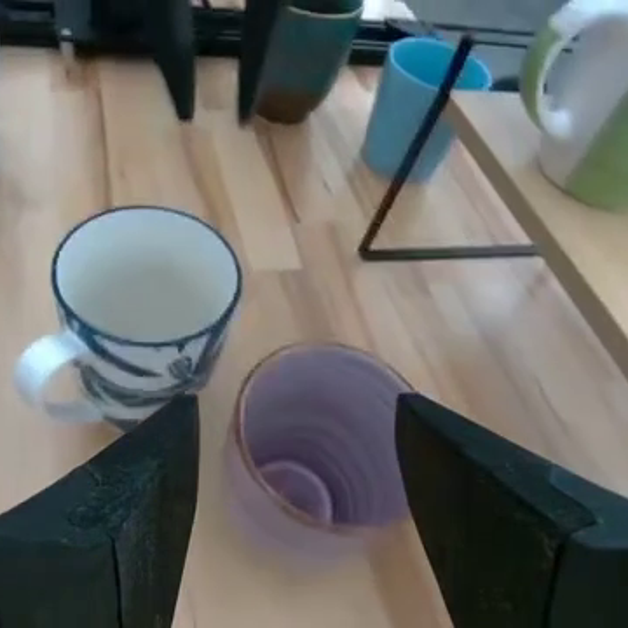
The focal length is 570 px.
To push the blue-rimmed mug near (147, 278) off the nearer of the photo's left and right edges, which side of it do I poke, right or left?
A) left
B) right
B
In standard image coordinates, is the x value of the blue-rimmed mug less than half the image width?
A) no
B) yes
B
